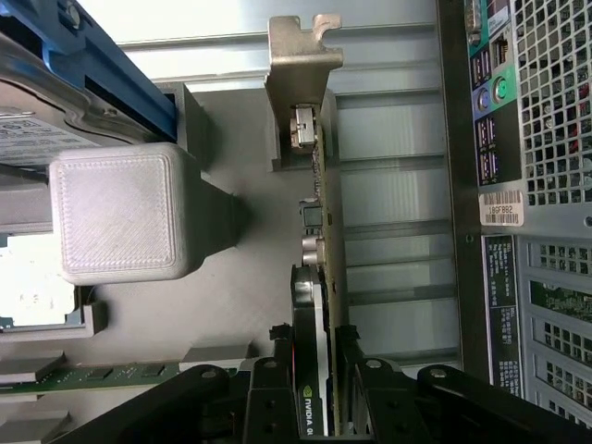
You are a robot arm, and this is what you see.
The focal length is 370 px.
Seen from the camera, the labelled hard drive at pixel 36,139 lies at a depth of 0.136 m.
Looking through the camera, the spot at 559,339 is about 0.177 m away.
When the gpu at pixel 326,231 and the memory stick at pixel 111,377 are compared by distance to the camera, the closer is the gpu.
